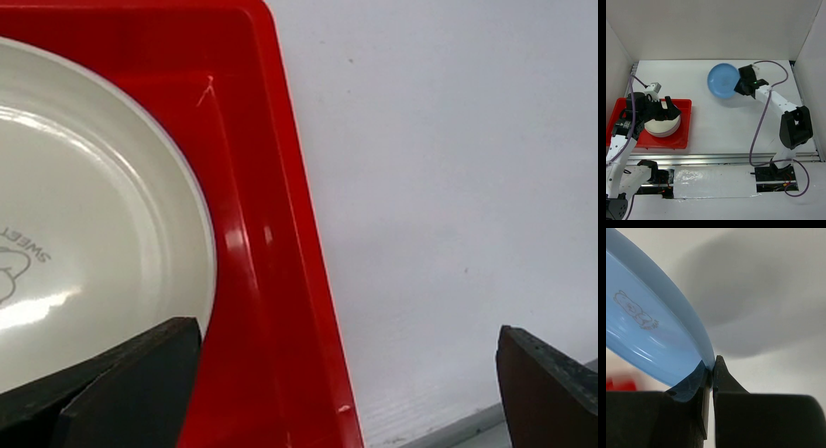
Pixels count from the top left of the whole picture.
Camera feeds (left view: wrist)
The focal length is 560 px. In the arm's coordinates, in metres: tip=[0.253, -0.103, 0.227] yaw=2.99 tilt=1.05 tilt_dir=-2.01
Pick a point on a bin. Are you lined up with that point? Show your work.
Bin: pixel (285, 352)
Going straight down, the gripper lands at: (205, 329)
Error right in the picture ≈ 0.047 m
Error up in the picture ≈ -0.013 m
Picture right, in the arm's axes = (cos(yaw), sin(yaw)) = (cos(2.99), sin(2.99)) = (-0.989, 0.151)
Picture up, in the arm's axes = (-sin(yaw), cos(yaw)) = (-0.151, -0.989)
Move = error right * picture right + error up * picture up = 0.047 * (-0.989, 0.151) + (-0.013) * (-0.151, -0.989) = (-0.045, 0.020) m
Target = tip + move = (0.253, -0.103) + (-0.045, 0.020) = (0.208, -0.083) m
Distance to move = sqrt((-0.045)^2 + 0.020^2) = 0.049 m
Lined up (within 0.02 m)? 0.049 >= 0.02, so no
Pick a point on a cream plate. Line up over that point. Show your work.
Cream plate: pixel (42, 267)
Going straight down, the gripper lands at: (205, 329)
Error right in the picture ≈ -0.085 m
Error up in the picture ≈ 0.029 m
Picture right, in the arm's axes = (cos(yaw), sin(yaw)) = (cos(2.99), sin(2.99)) = (-0.989, 0.151)
Picture up, in the arm's axes = (-sin(yaw), cos(yaw)) = (-0.151, -0.989)
Move = error right * picture right + error up * picture up = -0.085 * (-0.989, 0.151) + 0.029 * (-0.151, -0.989) = (0.080, -0.042) m
Target = tip + move = (0.253, -0.103) + (0.080, -0.042) = (0.333, -0.145) m
Distance to move = sqrt(0.080^2 + (-0.042)^2) = 0.090 m
Lined up before the move (within 0.02 m)? 0.090 >= 0.02, so no
